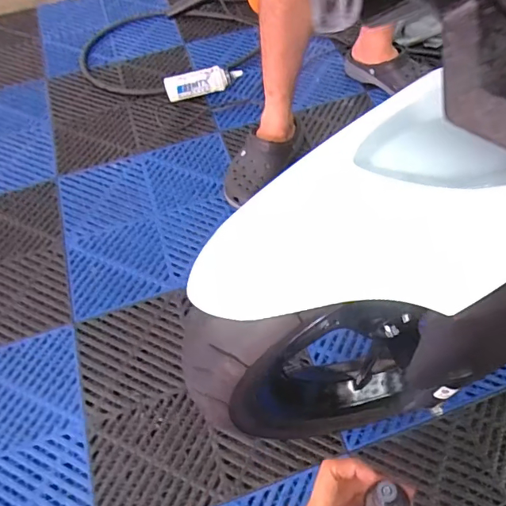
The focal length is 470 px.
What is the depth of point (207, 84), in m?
1.183
